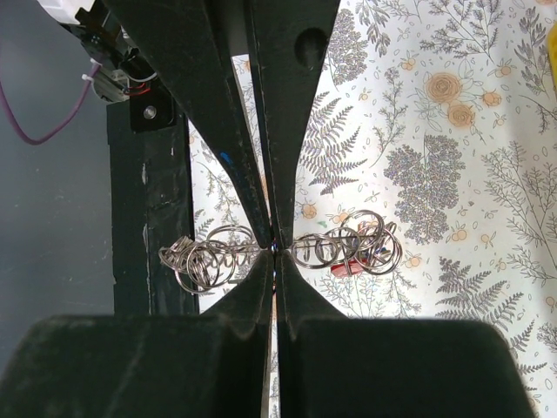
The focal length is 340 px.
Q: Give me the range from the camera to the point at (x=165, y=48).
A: About 7.6 centimeters
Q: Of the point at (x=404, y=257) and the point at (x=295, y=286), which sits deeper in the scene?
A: The point at (x=404, y=257)
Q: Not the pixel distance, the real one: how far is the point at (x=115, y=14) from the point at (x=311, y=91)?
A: About 4.8 centimeters
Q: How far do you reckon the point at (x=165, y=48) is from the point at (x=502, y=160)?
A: About 41.9 centimeters
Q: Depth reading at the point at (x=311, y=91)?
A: About 9.0 centimeters
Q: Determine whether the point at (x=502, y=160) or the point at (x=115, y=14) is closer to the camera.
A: The point at (x=115, y=14)
